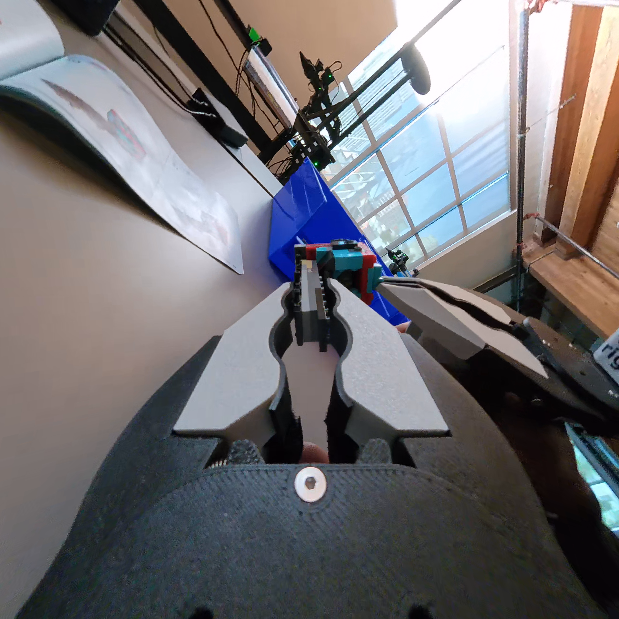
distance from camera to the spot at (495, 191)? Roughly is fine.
Approximately 371 cm.
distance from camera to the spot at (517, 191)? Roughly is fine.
Approximately 341 cm.
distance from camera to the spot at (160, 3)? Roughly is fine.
Approximately 144 cm.
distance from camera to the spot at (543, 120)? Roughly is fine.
Approximately 292 cm.
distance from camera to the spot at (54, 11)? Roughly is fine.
Approximately 24 cm.
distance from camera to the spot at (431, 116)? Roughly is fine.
Approximately 274 cm.
